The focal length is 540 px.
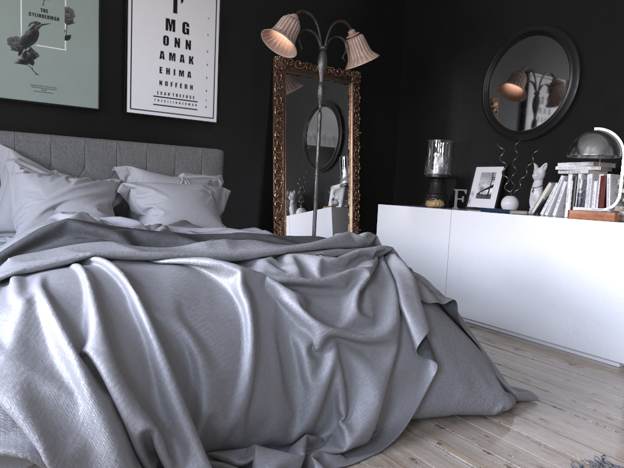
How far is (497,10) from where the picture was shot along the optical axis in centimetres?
474

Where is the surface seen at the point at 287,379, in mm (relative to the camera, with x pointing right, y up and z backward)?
(-93, -508, -2041)

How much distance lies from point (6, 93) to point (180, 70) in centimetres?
130

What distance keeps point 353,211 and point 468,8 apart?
2160 mm

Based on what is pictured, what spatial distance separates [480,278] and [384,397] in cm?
225

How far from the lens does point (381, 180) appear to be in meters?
5.80

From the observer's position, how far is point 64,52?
3994mm

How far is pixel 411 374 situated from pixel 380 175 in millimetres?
3752

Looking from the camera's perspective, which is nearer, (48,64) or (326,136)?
(48,64)

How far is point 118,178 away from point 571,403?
11.2 feet

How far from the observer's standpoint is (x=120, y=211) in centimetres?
421

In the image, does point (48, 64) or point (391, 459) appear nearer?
point (391, 459)

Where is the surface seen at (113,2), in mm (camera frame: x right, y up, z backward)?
(-1539, 1877, -4178)

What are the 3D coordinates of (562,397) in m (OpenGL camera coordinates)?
(1.28, -0.78, -2.76)

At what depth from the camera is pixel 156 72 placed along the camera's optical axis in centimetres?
437

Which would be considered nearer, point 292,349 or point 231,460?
point 231,460

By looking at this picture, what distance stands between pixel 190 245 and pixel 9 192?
1962mm

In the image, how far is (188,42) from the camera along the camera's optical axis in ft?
14.7

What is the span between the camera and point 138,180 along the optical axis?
4.13 meters

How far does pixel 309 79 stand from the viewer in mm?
5147

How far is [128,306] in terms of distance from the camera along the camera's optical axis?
1.84m

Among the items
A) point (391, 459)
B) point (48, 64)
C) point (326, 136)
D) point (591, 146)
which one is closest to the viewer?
point (391, 459)

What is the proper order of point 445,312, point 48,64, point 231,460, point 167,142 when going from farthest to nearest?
point 167,142
point 48,64
point 445,312
point 231,460
